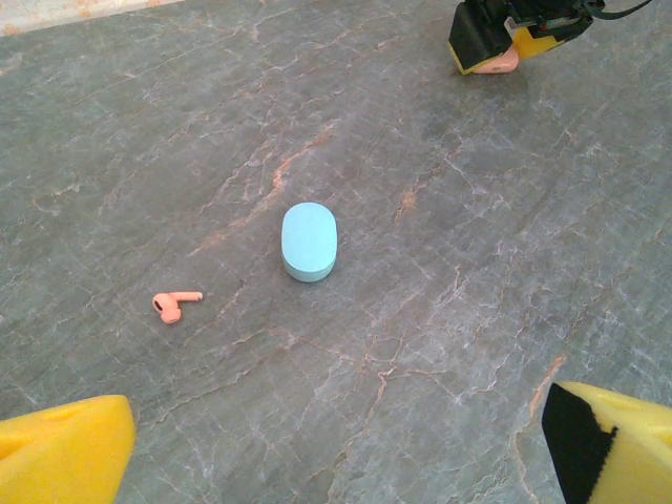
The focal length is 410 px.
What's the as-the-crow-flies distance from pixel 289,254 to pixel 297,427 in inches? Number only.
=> 4.5
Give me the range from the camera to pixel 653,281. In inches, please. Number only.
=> 13.2
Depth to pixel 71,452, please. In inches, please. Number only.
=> 2.9
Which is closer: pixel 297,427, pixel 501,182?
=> pixel 297,427
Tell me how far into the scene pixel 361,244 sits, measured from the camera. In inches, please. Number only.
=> 13.0
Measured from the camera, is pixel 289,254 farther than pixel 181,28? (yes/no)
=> no
